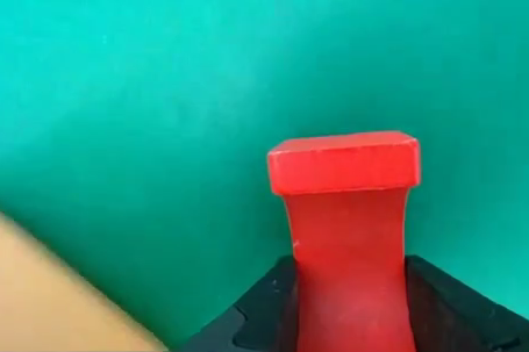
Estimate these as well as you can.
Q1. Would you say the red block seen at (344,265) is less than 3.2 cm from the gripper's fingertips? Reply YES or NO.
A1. YES

